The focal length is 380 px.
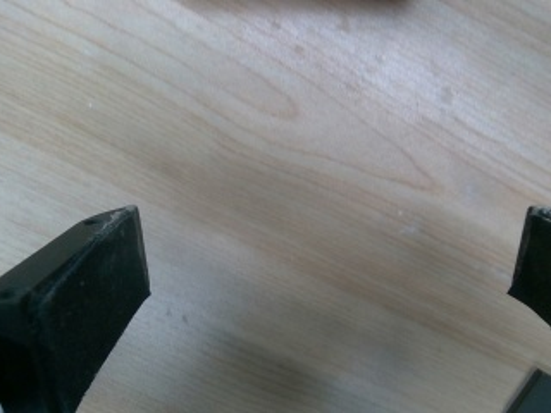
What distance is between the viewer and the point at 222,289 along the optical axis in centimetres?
12.1

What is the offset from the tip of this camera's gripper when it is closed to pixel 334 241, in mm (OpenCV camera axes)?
(0, 5, 5)

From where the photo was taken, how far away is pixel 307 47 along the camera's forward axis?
0.107m

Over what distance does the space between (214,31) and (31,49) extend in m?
0.051

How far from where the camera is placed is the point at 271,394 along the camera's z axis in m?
0.125

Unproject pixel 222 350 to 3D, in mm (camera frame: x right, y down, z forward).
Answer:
(-17, 47, 124)

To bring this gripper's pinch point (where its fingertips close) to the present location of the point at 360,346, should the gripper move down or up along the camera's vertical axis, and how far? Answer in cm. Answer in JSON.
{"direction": "down", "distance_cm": 4.0}

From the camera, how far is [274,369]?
12.4 centimetres

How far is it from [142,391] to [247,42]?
11.5cm

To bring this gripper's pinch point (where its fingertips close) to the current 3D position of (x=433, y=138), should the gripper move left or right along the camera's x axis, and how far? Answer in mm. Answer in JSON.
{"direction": "right", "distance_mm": 28}

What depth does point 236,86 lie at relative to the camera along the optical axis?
109 millimetres

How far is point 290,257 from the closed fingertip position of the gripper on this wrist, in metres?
0.018

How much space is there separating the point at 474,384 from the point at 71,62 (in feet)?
0.528

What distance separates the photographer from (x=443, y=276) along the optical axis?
116mm

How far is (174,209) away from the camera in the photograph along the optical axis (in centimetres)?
11.8

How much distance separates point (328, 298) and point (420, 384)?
44 millimetres

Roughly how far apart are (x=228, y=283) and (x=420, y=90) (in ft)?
0.274

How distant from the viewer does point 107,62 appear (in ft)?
0.362

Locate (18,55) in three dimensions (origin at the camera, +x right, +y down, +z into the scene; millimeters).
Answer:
(-72, -42, 111)

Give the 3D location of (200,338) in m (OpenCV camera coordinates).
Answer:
(-0.024, 0.043, 0.124)

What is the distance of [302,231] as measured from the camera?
0.116 metres

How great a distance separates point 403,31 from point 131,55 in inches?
3.07
